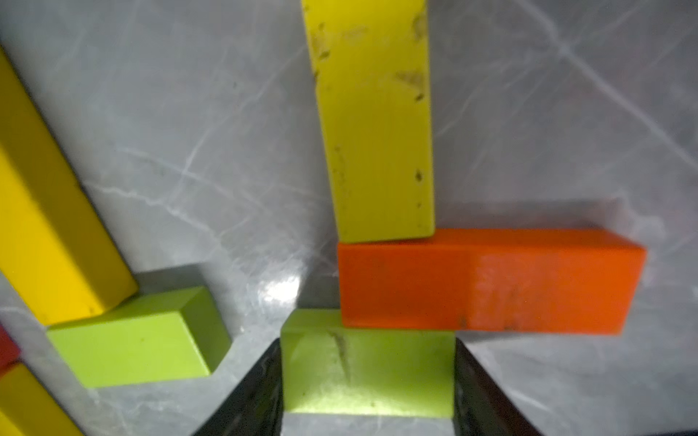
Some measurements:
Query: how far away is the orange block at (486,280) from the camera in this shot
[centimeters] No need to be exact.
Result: 7 centimeters
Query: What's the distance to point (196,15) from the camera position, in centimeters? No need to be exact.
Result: 7 centimeters
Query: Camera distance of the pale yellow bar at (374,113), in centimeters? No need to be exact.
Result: 6 centimeters
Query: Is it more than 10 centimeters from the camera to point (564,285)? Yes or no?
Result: no
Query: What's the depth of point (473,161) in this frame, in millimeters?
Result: 78 millimeters
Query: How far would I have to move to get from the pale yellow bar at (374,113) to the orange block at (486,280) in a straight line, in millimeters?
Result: 56 millimeters
